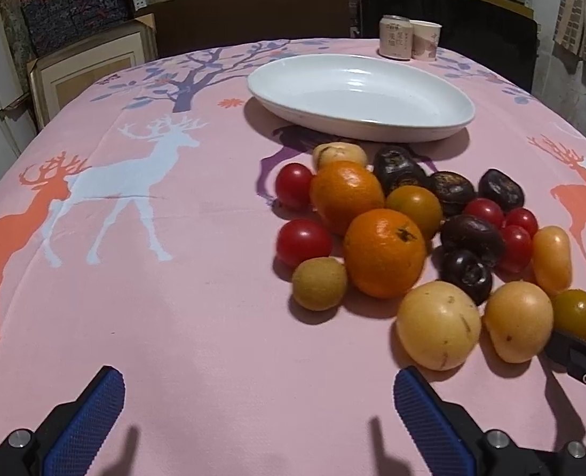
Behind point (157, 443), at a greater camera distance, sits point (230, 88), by 30.6 centimeters.
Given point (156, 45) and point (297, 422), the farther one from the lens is point (156, 45).
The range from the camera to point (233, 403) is 13.2 centimeters.
